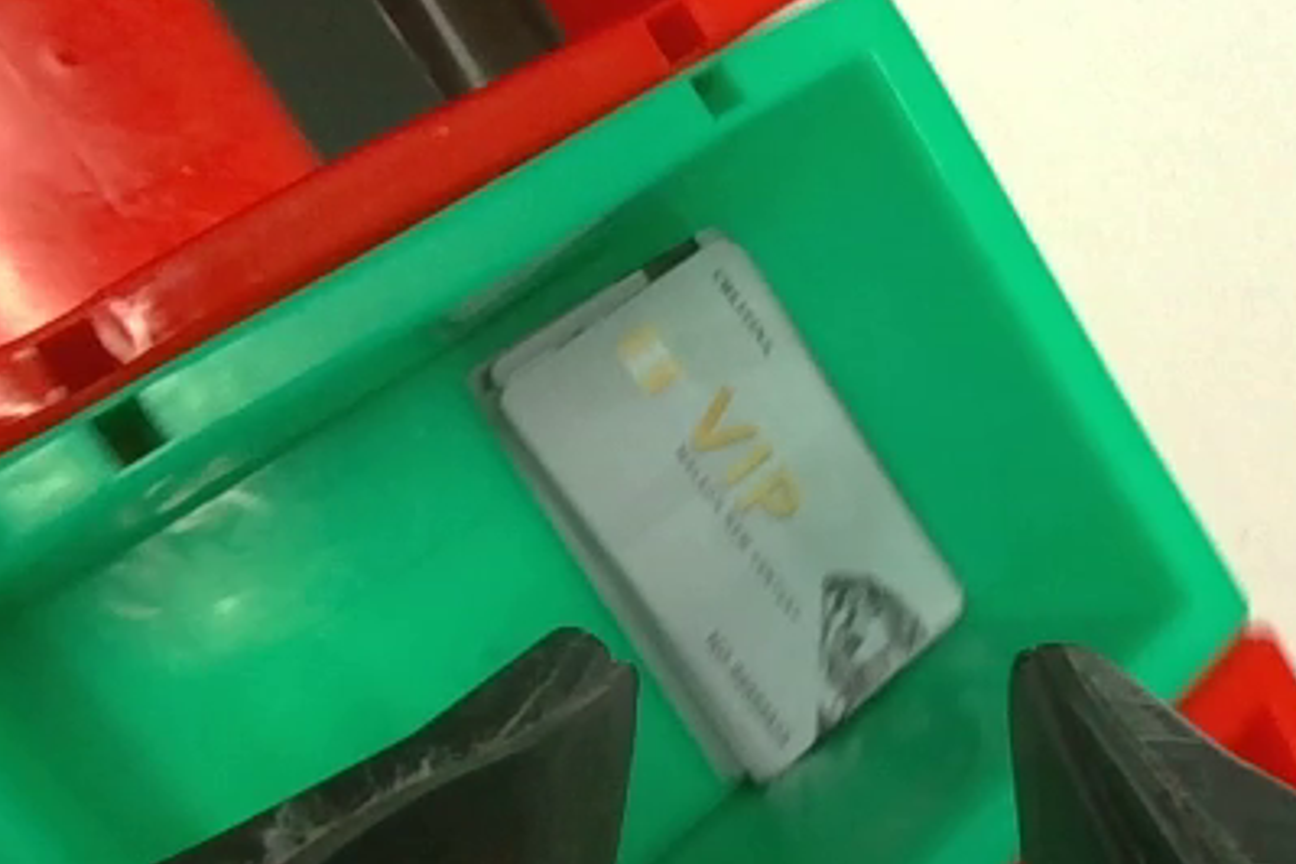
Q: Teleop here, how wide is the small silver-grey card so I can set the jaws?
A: Looks like 53 mm.
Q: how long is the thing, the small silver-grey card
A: My estimate is 90 mm.
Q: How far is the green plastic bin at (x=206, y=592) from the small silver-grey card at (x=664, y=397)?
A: 83 mm
